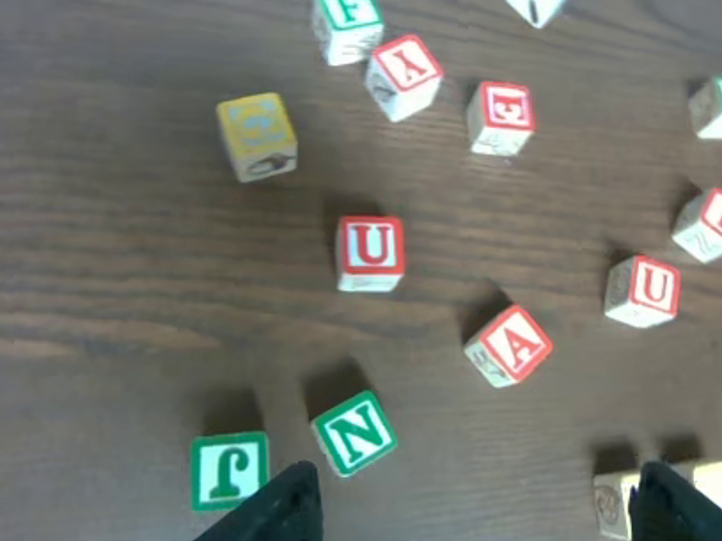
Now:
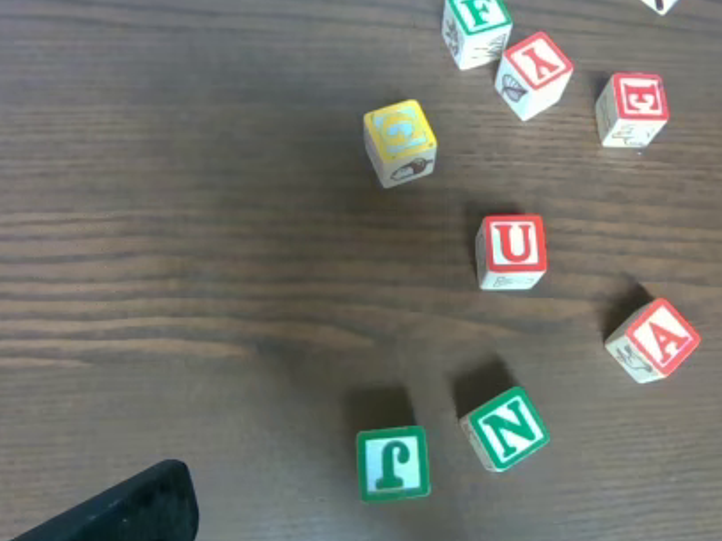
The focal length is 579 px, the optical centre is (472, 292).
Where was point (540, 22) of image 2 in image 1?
[415, 24]
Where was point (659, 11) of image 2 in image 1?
[534, 24]
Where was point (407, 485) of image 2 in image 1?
[243, 493]
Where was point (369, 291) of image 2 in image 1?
[218, 290]
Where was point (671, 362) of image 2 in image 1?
[523, 368]
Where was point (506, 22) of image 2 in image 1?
[377, 21]
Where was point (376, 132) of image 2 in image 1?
[232, 123]
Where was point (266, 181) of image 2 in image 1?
[107, 168]
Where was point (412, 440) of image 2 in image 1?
[252, 447]
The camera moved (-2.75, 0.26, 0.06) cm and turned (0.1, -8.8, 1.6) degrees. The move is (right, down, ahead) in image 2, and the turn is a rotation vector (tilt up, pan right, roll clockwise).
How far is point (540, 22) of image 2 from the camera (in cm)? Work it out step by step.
Same point in image 1: (415, 24)
Lens distortion: small
Without the rotation = (415, 24) rotated by (-0.1, 8.8, -1.6) degrees = (497, 27)
Parallax in x = 497 - 540 = -43 px
Pixels from centre = 497 - 472 = 25 px
Depth = (focal length · move right - pixels from centre · move ahead) / parallax = (579 · (-2.75) - 25 · 0.06) / (-43) = (-1592.25 - 1.5) / (-43) = -1593.75 / (-43) = 37.1 cm
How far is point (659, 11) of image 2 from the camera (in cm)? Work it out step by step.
Same point in image 1: (534, 24)
Lens distortion: small
Without the rotation = (534, 24) rotated by (-0.1, 8.8, -1.6) degrees = (618, 15)
Parallax in x = 618 - 659 = -41 px
Pixels from centre = 618 - 472 = 146 px
Depth = (focal length · move right - pixels from centre · move ahead) / parallax = (579 · (-2.75) - 146 · 0.06) / (-41) = (-1592.25 - 8.76) / (-41) = -1601.01 / (-41) = 39.0 cm
